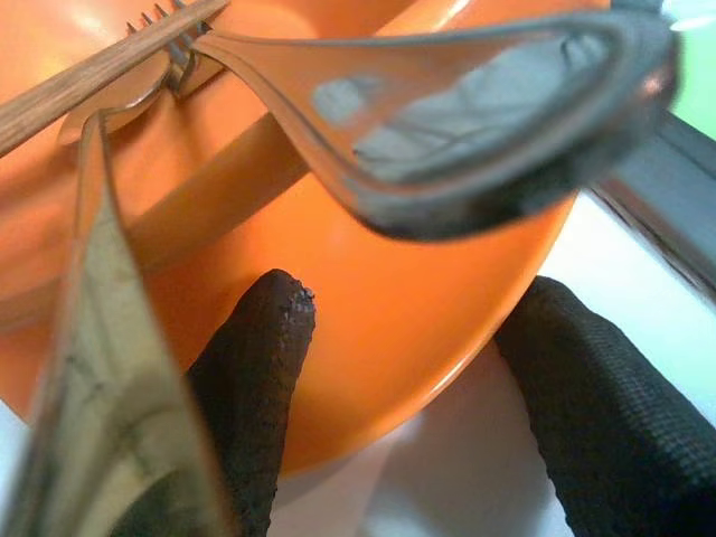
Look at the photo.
lens-to-spot at pixel 177,83 distance: 15.2 cm
estimated depth of the spot at pixel 624,351: 6.8 cm
the spot at pixel 417,386 z distance from camera: 7.9 cm
the spot at pixel 421,434 observed depth: 9.5 cm
the spot at pixel 591,110–the spot at pixel 624,351 distance: 3.6 cm
range to the spot at pixel 576,518: 6.7 cm
the spot at pixel 417,386 to the spot at pixel 177,83 dist: 13.3 cm
